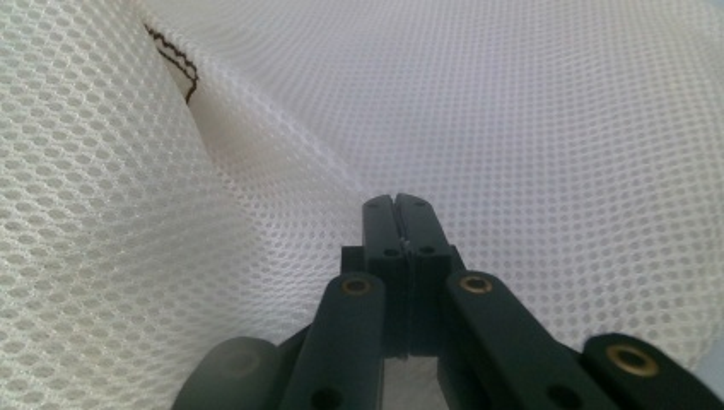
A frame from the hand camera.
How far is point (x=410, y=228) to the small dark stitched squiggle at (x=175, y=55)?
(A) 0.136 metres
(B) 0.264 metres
(A)
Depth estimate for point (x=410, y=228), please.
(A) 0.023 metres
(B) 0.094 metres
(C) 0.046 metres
(B)
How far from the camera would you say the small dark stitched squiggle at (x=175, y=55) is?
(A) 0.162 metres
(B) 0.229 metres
(A)
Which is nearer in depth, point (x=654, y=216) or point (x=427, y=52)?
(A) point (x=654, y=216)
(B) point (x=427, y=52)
(A)
